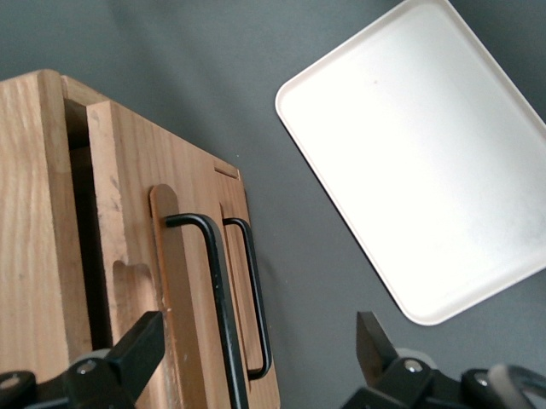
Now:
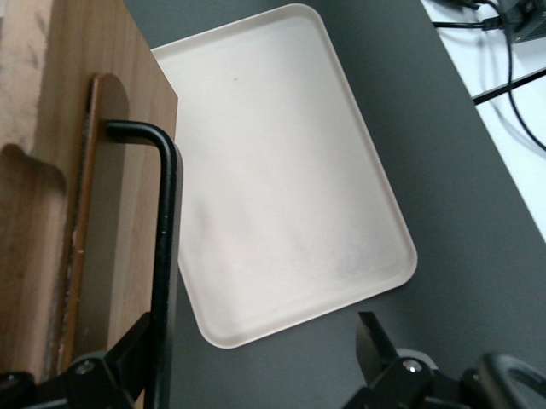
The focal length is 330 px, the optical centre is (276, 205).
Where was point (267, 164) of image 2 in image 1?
[427, 154]
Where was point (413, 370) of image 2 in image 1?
on the gripper
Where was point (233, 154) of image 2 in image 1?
[392, 152]
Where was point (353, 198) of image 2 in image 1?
[521, 165]
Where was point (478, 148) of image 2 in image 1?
out of view
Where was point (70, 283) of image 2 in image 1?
moved
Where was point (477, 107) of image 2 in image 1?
out of view
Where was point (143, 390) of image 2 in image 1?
on the gripper
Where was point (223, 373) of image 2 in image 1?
[433, 346]
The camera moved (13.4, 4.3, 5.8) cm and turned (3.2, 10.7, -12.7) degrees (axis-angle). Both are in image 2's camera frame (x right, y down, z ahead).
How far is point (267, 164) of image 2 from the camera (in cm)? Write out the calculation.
Same point in image 1: (427, 154)
Lens distortion: small
With the camera's turn undone = (427, 154) rotated by (-3.2, -10.7, 12.7) degrees = (362, 201)
Disparity in x = 362 − 267 = 95 px
Pixels from centre = 362 − 276 = 86 px
Depth = (focal length × move right − pixels from centre × move ahead) ÷ disparity = (330 × 13.4 − 86 × 5.8) ÷ 95 = (4422 − 498.8) ÷ 95 = 3923.2 ÷ 95 = 41.3 cm
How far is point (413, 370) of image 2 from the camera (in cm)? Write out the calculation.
Same point in image 1: it moves with the camera, so can't triangulate
Estimated depth ≈ 9.3 cm
